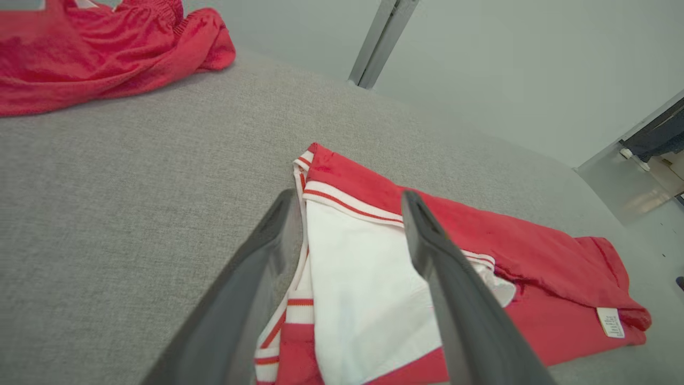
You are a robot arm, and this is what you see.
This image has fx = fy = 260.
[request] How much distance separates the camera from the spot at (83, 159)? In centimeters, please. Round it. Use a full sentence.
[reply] In this image, the depth of the spot at (83, 159) is roughly 17 centimeters.
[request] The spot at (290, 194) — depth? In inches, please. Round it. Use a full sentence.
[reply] The spot at (290, 194) has a depth from the camera of 4 inches.
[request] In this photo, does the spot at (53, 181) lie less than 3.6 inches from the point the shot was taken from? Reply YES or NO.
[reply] NO.
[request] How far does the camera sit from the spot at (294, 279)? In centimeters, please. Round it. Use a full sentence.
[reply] From where the picture was taken, the spot at (294, 279) is about 16 centimeters away.
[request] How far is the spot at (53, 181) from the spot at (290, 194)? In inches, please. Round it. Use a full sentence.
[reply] Going straight from the spot at (53, 181) to the spot at (290, 194) covers 7 inches.
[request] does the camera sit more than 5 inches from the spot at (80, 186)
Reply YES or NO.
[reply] YES.
